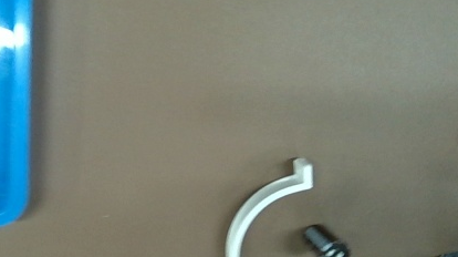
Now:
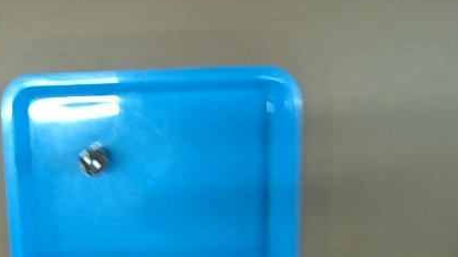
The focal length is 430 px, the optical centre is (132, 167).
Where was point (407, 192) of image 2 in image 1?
[173, 123]
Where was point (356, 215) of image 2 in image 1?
[112, 144]
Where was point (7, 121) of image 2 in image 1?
out of view
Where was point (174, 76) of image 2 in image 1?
out of view
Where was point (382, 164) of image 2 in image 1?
[145, 86]
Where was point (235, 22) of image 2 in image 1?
out of view
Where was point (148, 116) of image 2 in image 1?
out of view
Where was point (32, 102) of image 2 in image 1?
out of view
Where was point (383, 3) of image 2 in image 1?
out of view
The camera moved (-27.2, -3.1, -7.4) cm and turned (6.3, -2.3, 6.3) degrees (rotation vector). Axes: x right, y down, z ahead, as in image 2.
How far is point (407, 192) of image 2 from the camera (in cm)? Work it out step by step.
In image 1: (173, 123)
Lens distortion: small
With the camera's turn undone = (173, 123) rotated by (-6.3, 2.3, -6.3) degrees = (188, 165)
Parallax in x = 188 − 407 = -219 px
Pixels from centre = 188 − 132 = 56 px
Depth = (focal length × move right − pixels from centre × move ahead) ÷ parallax = (430 × (-27.2) − 56 × (-7.4)) ÷ (-219) = (-11696 − (-414.4)) ÷ (-219) = -11281.6 ÷ (-219) = 51.5 cm
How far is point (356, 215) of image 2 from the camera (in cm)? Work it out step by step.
In image 1: (112, 144)
Lens distortion: small
With the camera's turn undone = (112, 144) rotated by (-6.3, 2.3, -6.3) degrees = (129, 193)
Parallax in x = 129 − 356 = -227 px
Pixels from centre = 129 − 132 = -3 px
Depth = (focal length × move right − pixels from centre × move ahead) ÷ parallax = (430 × (-27.2) − (-3) × (-7.4)) ÷ (-227) = (-11696 − 22.2) ÷ (-227) = -11718.2 ÷ (-227) = 51.6 cm
